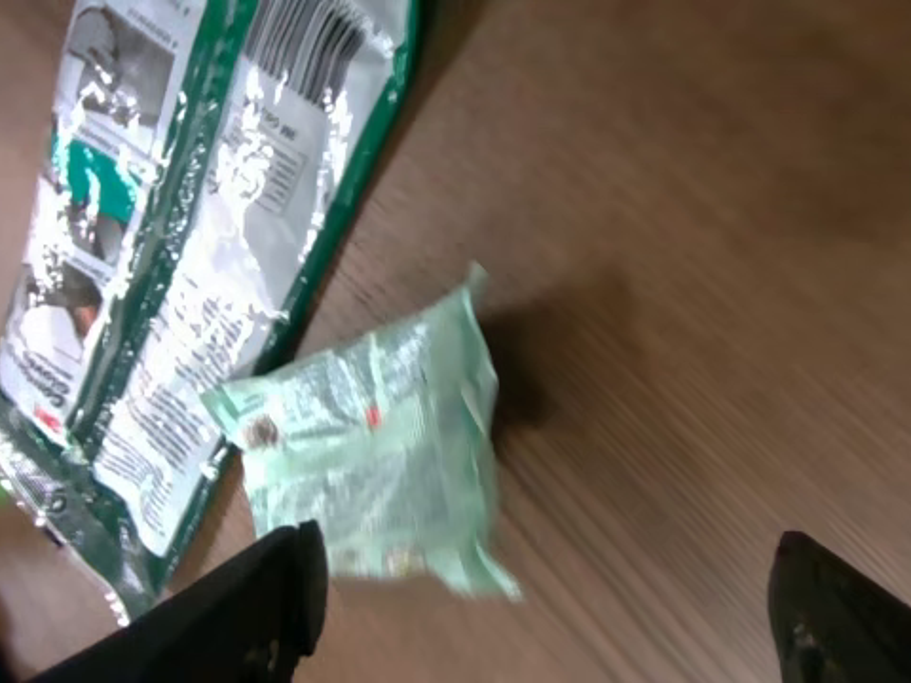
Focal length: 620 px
### Find the left/right offset of the package near column 357, row 427 relative to the tips of the gripper. A rough figure will do.
Left 2in.

### Is the gripper going to be short of the package near column 357, row 427 even after moving 1in in the direction it points? True or false?
True.

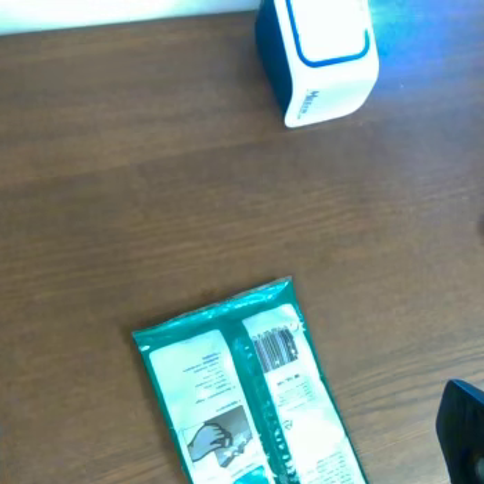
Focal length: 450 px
### Find the left/right offset of the barcode relative to the tips of the gripper. A rough figure will do.
Right 2in.

### Is the gripper going to be short of the barcode even after moving 7in in the direction it points? True or false?
True.

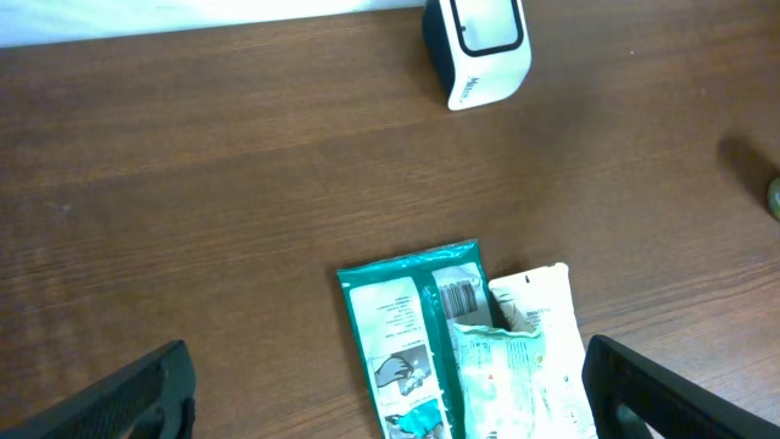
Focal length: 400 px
### Find the left/right offset of the green-and-white plastic packet near column 416, row 293 relative to the tips of the gripper. A rough figure will do.
Right 1in.

### Is the gripper going to be short of the green-and-white plastic packet near column 416, row 293 even after moving 15in in the direction it points? True or false?
False.

